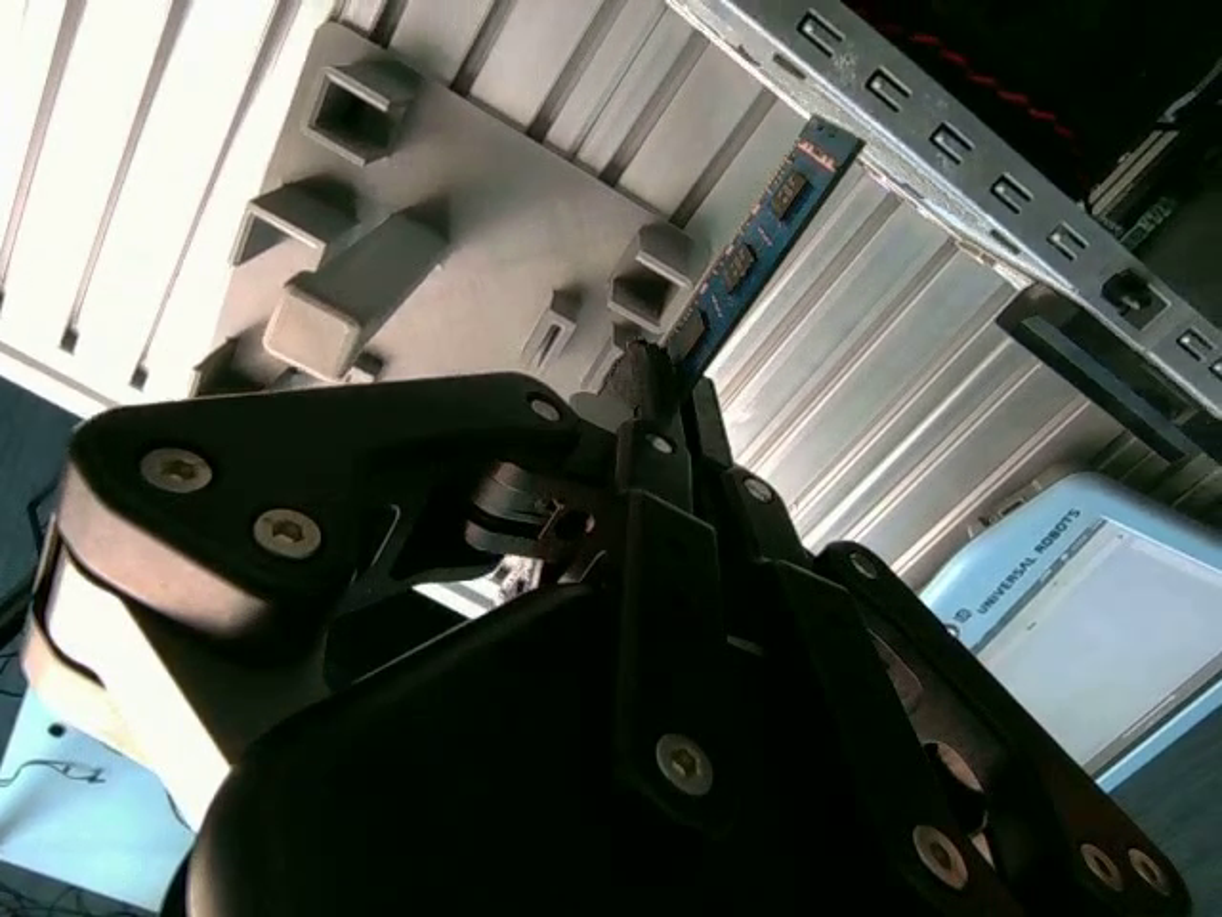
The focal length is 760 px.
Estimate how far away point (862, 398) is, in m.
0.415
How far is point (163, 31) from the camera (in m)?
0.337
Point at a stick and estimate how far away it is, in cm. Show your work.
Position in the image: (766, 239)
Endpoints: (686, 365), (837, 129)
Apparent size = √((837 − 686)² + (365 − 129)²) = 280 px
True size ≈ 5.3 cm
Distance from the camera = focal length × true size ÷ apparent size = 760 × 5.3 ÷ 280 = 14.4 cm
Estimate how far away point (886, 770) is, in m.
0.076
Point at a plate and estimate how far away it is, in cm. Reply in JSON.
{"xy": [478, 211], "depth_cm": 36.7}
